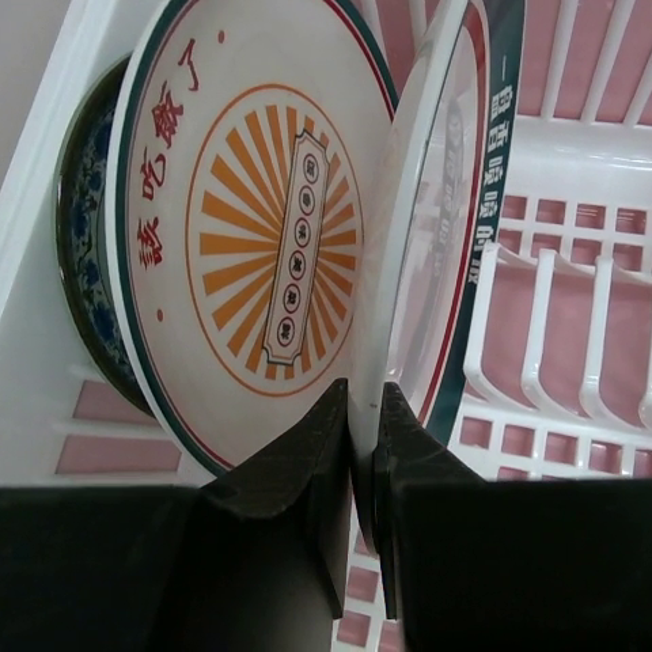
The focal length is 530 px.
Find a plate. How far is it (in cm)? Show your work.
Location: (79, 224)
Opposite edges: (88, 95), (105, 377)
Size in the image = √((105 - 88)² + (377 - 95)²) = 283 px
True size ≈ 8.7 cm
Distance from the camera = focal length × true size / size in the image = 530 × 8.7 / 283 = 16.3 cm
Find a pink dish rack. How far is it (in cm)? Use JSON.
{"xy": [595, 315], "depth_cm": 21.1}
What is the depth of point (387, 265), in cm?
11.1
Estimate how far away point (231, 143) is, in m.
0.161
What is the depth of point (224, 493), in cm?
7.3
